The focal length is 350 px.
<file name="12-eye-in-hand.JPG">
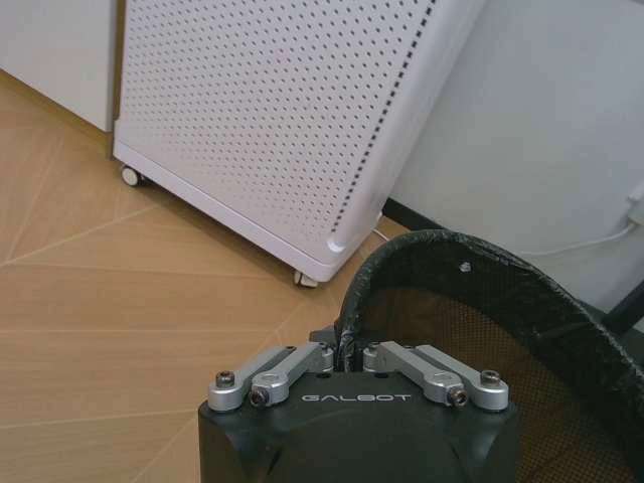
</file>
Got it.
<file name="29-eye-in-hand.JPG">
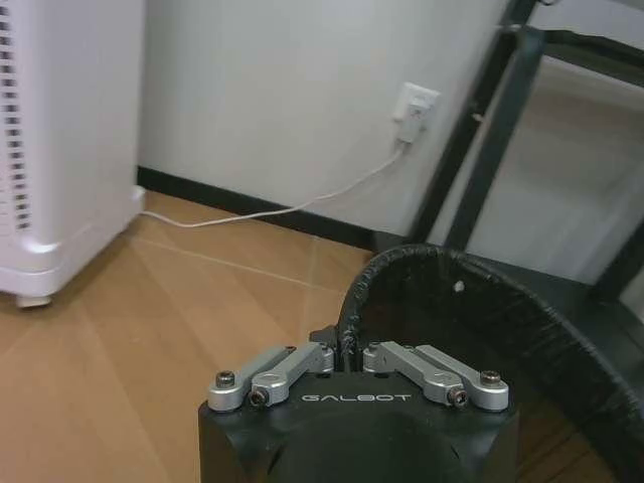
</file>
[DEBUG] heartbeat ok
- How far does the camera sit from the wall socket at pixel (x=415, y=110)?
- approximately 697 mm
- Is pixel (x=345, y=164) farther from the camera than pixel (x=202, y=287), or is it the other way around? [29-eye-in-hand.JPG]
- pixel (x=345, y=164)
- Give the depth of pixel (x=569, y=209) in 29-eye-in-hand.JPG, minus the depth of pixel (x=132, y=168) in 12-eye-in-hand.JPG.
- 116 mm
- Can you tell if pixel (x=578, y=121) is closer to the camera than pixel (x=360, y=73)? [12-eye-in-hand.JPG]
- no
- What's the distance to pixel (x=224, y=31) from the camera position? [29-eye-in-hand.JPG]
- approximately 630 mm
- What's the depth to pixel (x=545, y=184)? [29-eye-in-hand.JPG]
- approximately 773 mm
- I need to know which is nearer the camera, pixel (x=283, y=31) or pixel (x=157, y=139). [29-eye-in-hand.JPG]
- pixel (x=283, y=31)
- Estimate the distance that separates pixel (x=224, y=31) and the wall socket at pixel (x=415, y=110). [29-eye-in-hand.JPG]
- approximately 387 mm
